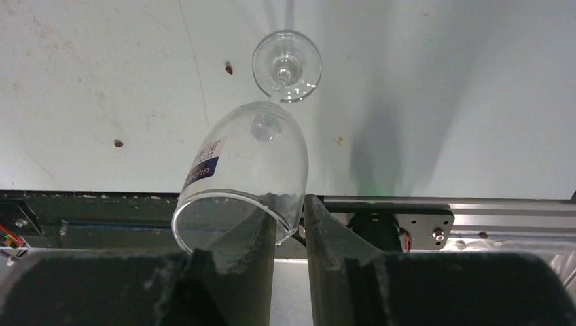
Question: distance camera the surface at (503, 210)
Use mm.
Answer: Approximately 367 millimeters.

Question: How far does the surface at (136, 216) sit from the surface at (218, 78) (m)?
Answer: Just about 0.255 meters.

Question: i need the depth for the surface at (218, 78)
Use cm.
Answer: It's about 30.0 centimeters away.

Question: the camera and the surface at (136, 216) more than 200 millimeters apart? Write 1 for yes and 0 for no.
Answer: 1

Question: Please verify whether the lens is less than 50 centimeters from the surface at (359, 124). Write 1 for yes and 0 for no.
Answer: 1

